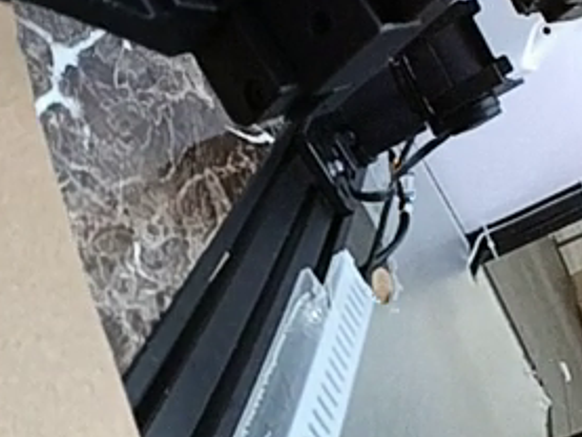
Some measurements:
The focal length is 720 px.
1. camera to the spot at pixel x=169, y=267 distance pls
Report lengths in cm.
30.8cm from the camera.
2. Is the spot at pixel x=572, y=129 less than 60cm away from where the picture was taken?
No.
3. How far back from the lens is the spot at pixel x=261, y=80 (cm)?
Maybe 16.2cm.
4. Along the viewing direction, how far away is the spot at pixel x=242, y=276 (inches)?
I'd say 14.2in.
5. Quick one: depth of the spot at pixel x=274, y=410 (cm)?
Estimated at 32.9cm.
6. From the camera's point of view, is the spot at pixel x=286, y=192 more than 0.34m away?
Yes.
